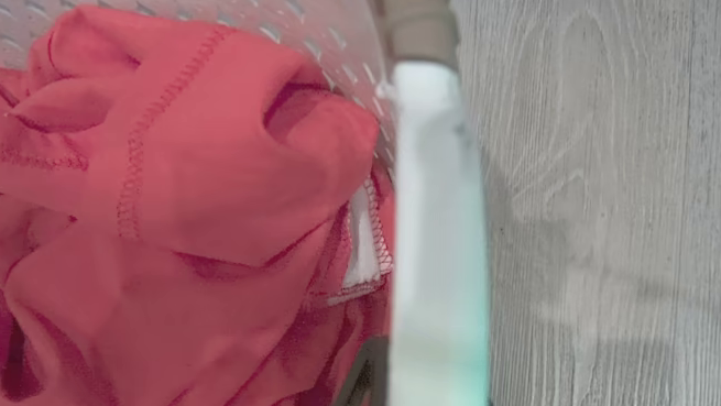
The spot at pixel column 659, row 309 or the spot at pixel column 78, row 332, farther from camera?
The spot at pixel column 659, row 309.
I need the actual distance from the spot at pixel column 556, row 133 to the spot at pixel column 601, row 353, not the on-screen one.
14.8 cm.
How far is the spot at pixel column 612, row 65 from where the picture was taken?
36.5 cm.
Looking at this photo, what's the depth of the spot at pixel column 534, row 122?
36.7 cm.
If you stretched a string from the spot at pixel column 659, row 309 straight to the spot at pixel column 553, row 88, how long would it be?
16.2 cm.
